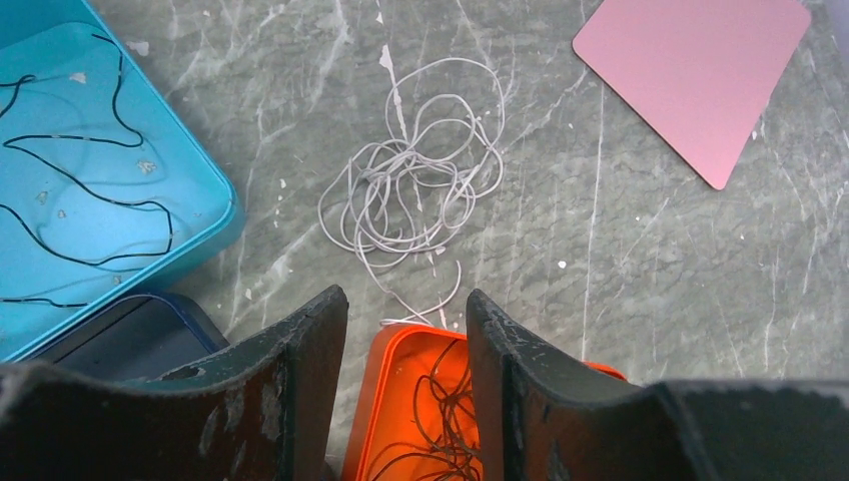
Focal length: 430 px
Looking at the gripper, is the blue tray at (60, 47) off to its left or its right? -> Left
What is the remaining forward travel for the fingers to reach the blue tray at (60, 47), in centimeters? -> 19.7 centimeters
